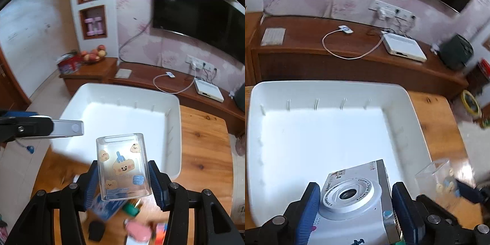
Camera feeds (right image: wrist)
The depth of the big white bin at (x=326, y=134) is 33.7 cm.
The Euclidean distance from the big white bin at (x=326, y=134) to the spot at (x=284, y=34) measures 82.3 cm.
Of the pair the spot at (x=284, y=34) and the spot at (x=327, y=31), the one farther out is the spot at (x=327, y=31).
The estimated depth of the spot at (x=284, y=34) from the camera is 83.2 cm.
